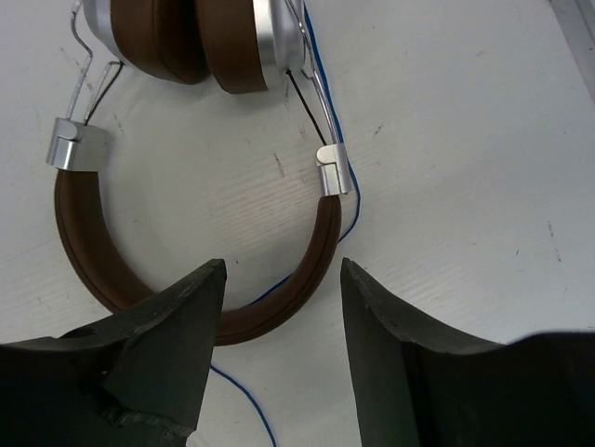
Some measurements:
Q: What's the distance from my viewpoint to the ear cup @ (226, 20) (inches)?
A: 6.0
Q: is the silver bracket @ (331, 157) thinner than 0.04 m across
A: Yes.
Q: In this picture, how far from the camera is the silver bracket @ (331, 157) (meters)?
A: 0.190
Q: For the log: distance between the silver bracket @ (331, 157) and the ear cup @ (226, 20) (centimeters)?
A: 7.9
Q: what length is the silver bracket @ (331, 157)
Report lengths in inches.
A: 1.0
